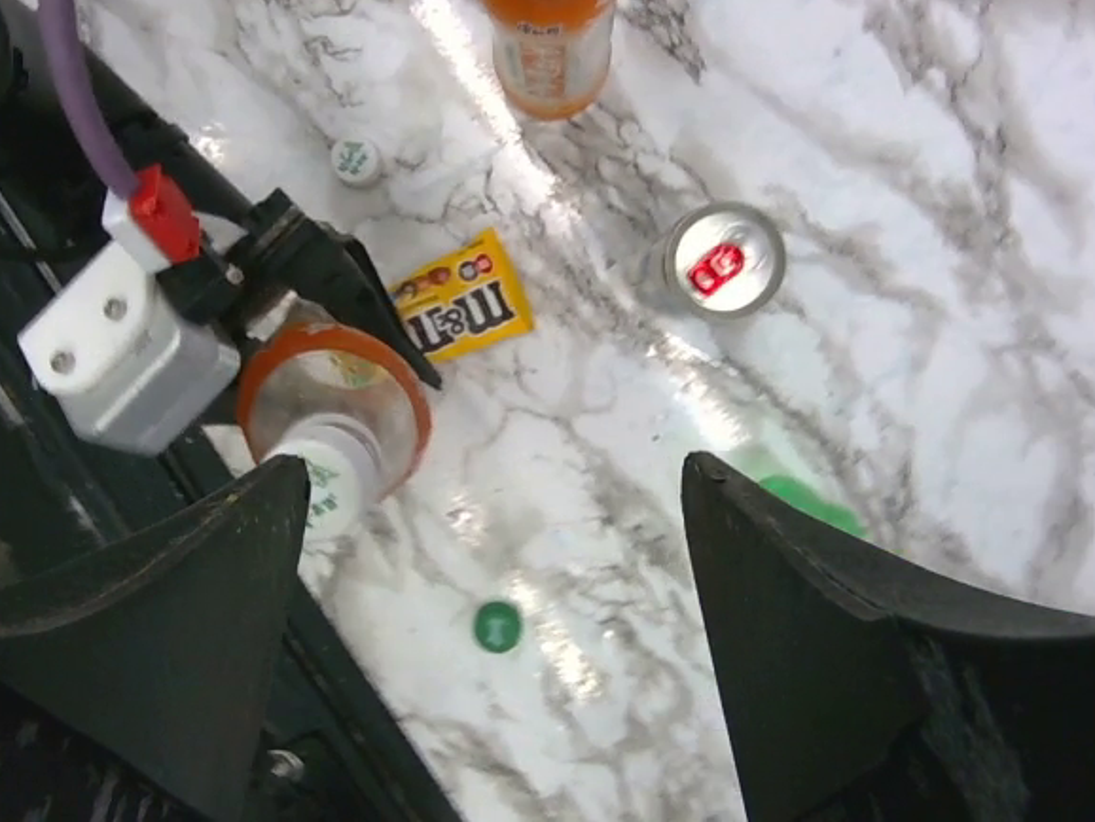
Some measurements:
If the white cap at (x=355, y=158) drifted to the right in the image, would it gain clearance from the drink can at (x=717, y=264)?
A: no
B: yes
A
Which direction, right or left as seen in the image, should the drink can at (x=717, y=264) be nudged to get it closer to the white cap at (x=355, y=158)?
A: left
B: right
A
